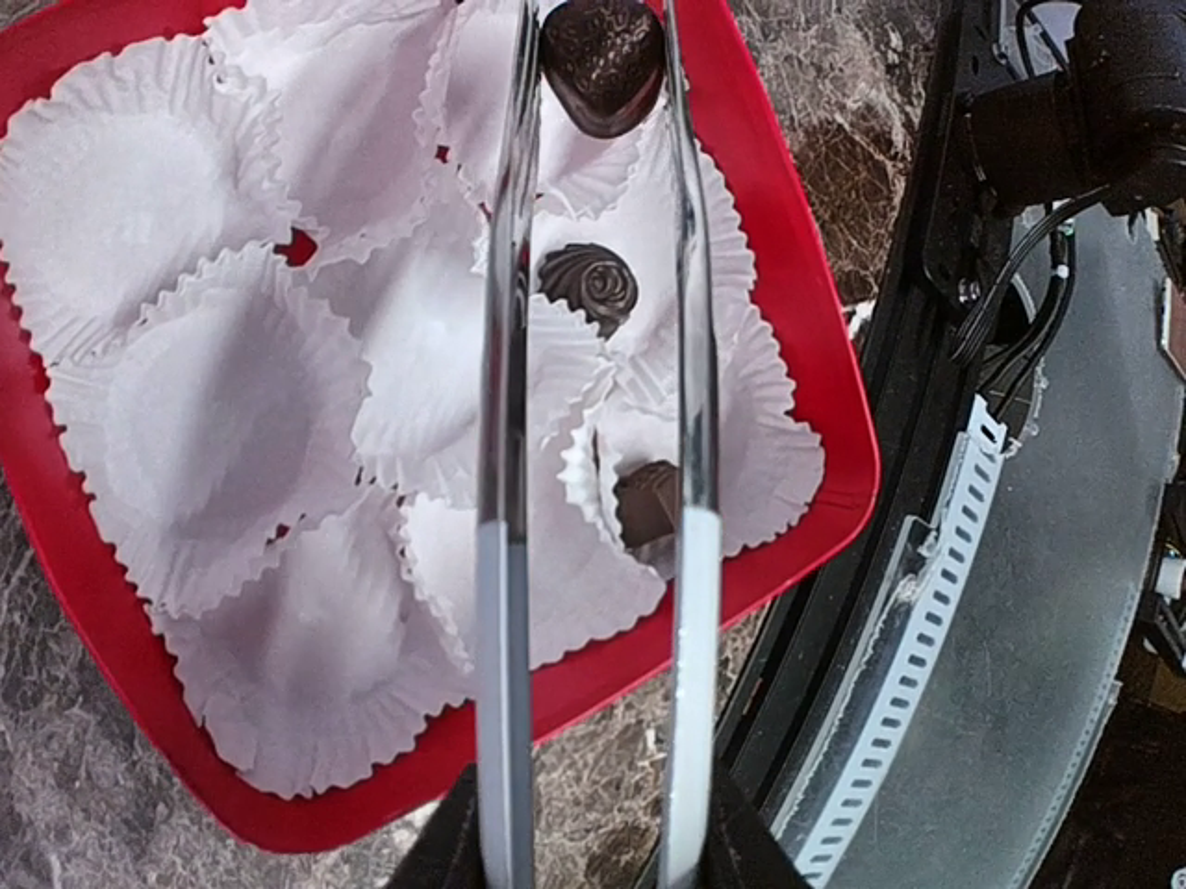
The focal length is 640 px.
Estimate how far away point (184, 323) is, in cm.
12.7
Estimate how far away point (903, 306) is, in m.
0.245
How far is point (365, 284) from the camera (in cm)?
14.3
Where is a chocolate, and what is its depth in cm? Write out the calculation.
Position in the image: (582, 276)
Edges: (550, 253), (630, 310)
Size in pixels = sqrt((630 - 550)^2 + (310 - 253)^2) = 98 px
Actual size ≈ 2.7 cm
Depth = focal length * actual size / size in pixels = 640 * 2.7 / 98 = 17.6 cm
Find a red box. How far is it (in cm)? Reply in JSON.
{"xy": [738, 130], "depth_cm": 15.1}
